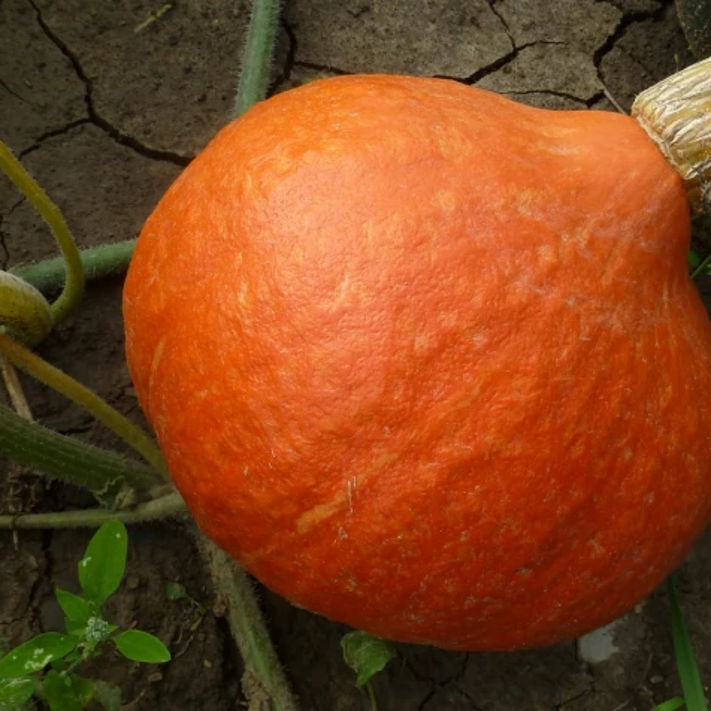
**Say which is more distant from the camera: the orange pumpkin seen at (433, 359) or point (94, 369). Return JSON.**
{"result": "point (94, 369)"}

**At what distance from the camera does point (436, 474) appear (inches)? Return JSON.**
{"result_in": 13.6}

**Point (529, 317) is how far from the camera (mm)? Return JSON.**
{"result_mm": 350}

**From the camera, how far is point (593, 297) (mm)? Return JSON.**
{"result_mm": 360}

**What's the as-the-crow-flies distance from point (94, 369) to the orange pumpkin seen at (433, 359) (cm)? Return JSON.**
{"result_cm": 19.3}

